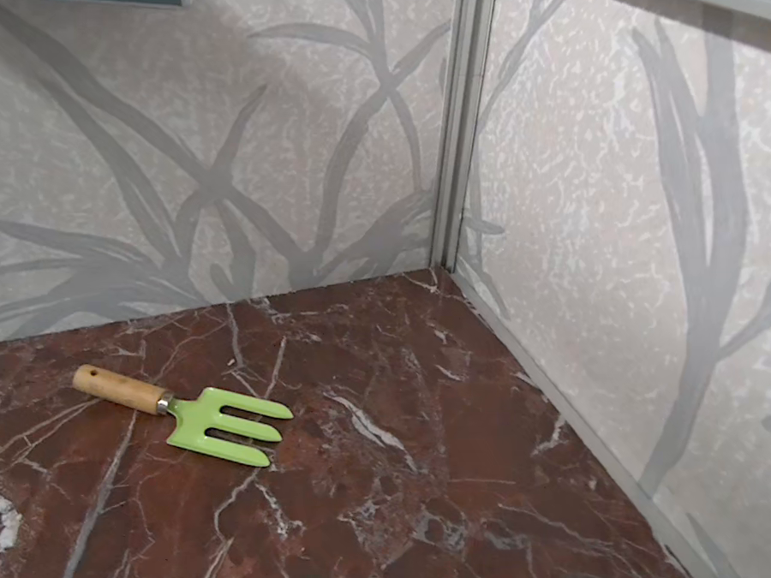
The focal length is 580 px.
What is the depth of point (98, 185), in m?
0.588
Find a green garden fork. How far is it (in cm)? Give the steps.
Position in the image: (197, 414)
Endpoints: (73, 386), (281, 439)
Span in pixels = √((281 - 73)² + (439 - 386)²) = 215 px
Real span ≈ 18.9 cm
Distance from the camera = focal length × real span / span in pixels = 580 × 18.9 / 215 = 51.0 cm
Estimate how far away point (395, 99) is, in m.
0.683
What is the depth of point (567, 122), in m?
0.568
